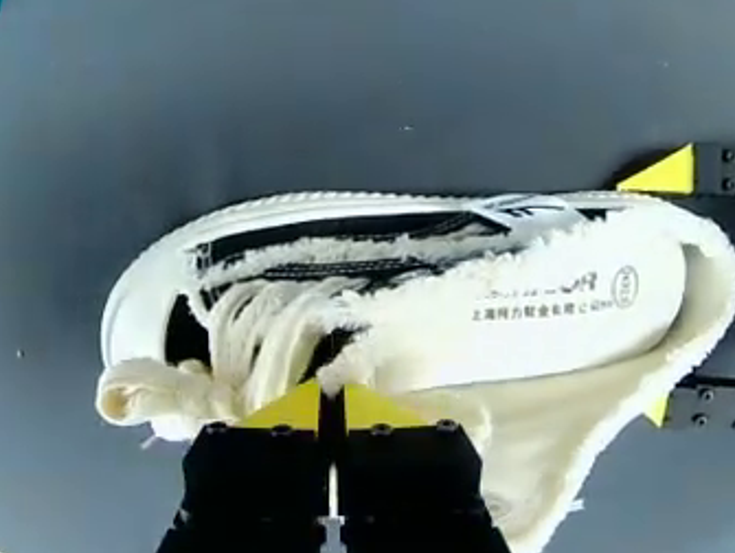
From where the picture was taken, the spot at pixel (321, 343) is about 12.9 centimeters away.
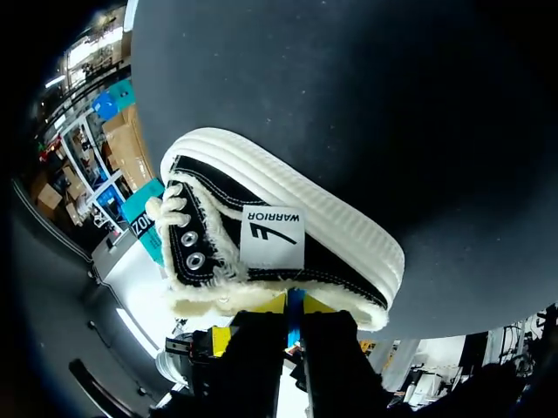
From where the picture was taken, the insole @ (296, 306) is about 9.1 centimeters away.
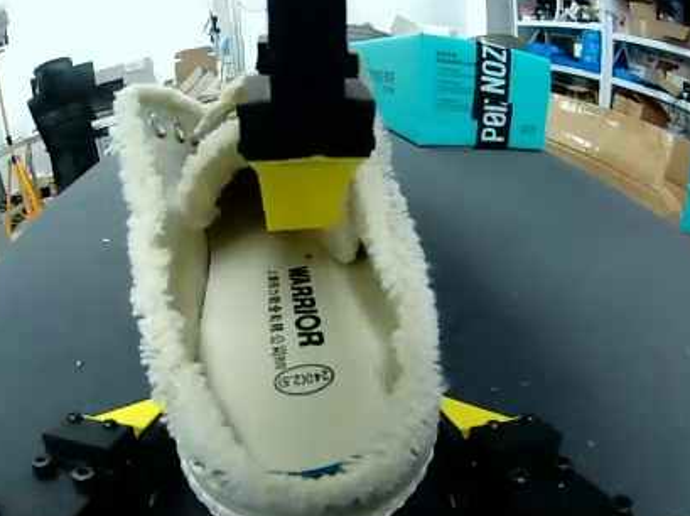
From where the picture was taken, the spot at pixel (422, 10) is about 263.8 centimeters away.
